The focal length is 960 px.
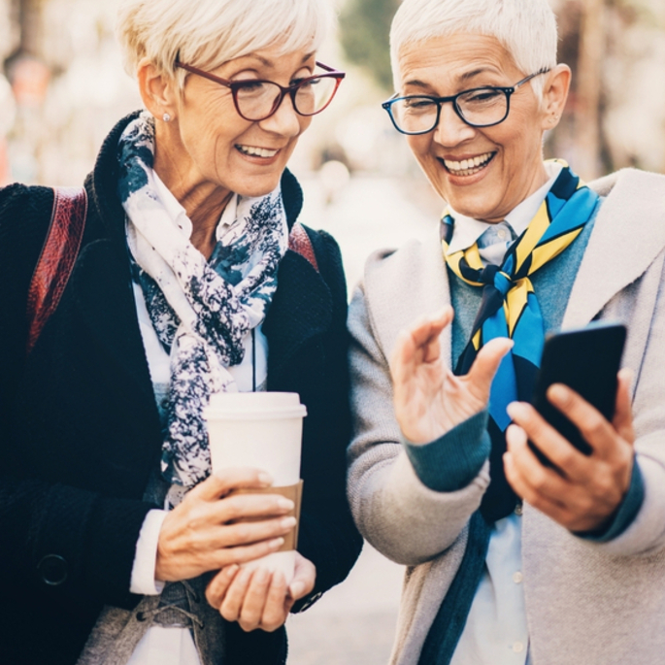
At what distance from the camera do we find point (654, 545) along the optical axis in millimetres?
1659

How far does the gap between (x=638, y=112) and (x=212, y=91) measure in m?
25.6

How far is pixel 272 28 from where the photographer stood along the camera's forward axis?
2041 millimetres

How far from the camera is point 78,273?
6.49 feet

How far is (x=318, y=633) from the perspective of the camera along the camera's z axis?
4328 mm

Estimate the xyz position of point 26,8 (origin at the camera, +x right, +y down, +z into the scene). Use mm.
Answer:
(-8989, -9529, 28000)

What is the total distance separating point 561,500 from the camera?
1.53m

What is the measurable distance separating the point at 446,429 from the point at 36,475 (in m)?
0.83

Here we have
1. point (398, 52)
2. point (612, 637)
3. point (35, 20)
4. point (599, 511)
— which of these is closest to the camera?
point (599, 511)

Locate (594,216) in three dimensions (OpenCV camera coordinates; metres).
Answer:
(0.61, -0.27, 2.23)

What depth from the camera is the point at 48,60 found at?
2918 centimetres

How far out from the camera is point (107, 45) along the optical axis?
32658 millimetres

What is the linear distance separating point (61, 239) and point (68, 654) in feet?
2.76

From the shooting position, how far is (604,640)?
190 cm

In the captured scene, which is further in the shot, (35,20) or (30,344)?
(35,20)

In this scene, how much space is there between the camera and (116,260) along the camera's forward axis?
203 cm

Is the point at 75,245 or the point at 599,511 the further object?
the point at 75,245

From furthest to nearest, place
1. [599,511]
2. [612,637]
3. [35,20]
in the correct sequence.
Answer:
[35,20] → [612,637] → [599,511]

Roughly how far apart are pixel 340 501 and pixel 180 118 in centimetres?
93

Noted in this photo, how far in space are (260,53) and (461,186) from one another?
0.59 m

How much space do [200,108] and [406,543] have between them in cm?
103

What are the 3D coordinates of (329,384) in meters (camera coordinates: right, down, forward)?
(-0.01, 0.12, 2.21)

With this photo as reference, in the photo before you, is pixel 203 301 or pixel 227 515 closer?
pixel 227 515
